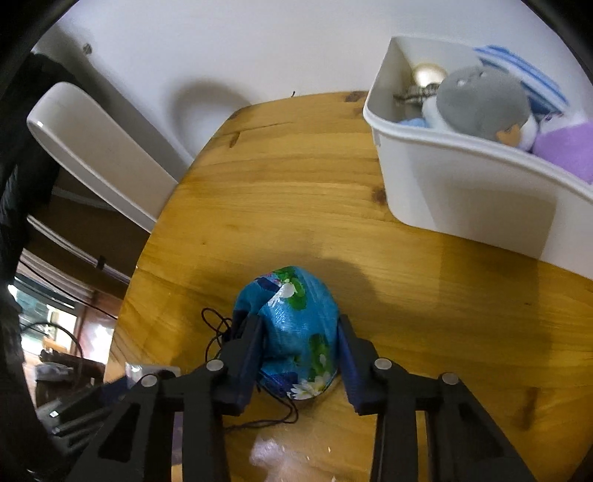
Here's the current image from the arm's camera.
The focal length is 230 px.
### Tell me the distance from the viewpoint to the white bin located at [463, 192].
Relative to the camera, the white bin located at [463, 192] sits at a depth of 80 mm.

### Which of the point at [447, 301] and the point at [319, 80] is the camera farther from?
Of the point at [447, 301] and the point at [319, 80], the one farther from the camera is the point at [319, 80].

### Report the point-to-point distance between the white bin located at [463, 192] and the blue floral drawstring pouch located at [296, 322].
The blue floral drawstring pouch located at [296, 322] lies at a distance from the white bin located at [463, 192] of about 94 mm.

